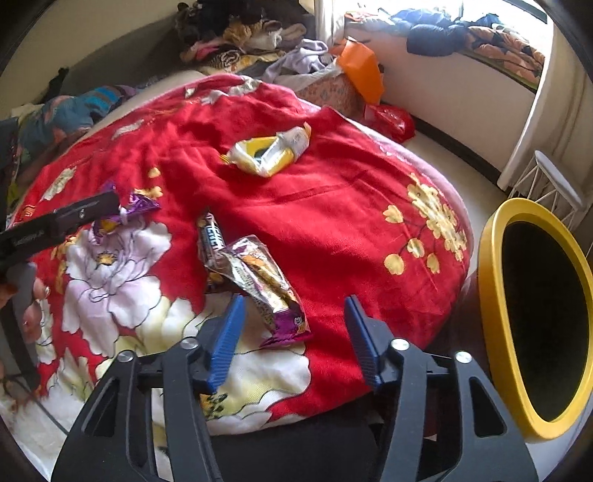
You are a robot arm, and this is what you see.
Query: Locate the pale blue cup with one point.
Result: I don't see the pale blue cup anywhere in the frame.
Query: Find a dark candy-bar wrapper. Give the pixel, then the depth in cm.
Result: [213, 241], 15.8 cm
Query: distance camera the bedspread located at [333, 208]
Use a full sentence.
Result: The distance between the lens and the bedspread located at [333, 208] is 18.0 cm.
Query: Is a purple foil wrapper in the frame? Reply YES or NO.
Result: YES.
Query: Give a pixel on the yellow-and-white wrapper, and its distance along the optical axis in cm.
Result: [268, 154], 20.8 cm
